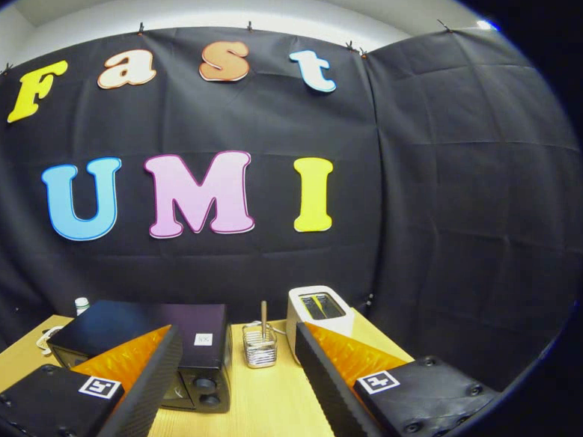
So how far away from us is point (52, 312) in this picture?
That's 58.0cm.

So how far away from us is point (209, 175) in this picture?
That's 83.8cm.

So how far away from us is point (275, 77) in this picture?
That's 91.9cm.

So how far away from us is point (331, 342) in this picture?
That's 11.3cm.

